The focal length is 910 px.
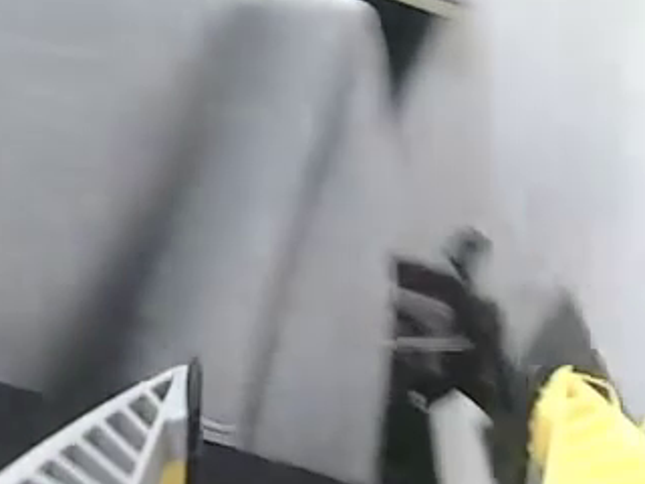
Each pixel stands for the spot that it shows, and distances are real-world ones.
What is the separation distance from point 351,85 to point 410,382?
1.139m

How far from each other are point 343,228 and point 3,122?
9.89 inches

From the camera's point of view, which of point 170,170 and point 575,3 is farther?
point 575,3

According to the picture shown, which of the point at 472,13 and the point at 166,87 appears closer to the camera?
the point at 166,87

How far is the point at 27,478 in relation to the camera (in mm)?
97

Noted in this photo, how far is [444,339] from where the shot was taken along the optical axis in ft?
5.814

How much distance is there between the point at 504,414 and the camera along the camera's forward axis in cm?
155.8

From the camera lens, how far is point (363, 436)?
31.07 inches

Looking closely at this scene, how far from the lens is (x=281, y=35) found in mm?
582

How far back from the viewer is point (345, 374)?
73.8 centimetres

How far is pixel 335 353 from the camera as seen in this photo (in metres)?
0.719

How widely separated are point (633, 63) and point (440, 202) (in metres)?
0.503

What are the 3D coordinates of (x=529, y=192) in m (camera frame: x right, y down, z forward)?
(0.394, -0.097, 1.793)

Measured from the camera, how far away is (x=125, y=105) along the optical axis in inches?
22.58

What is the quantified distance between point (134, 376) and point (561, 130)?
3.961 feet

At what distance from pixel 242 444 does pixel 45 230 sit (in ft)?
0.758

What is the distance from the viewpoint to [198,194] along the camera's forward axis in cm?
65.4

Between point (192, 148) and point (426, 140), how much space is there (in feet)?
4.152

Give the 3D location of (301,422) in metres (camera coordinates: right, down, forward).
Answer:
(-0.017, 0.139, 0.729)

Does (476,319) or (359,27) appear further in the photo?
(476,319)

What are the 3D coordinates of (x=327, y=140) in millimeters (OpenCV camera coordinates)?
(4, -71, 640)
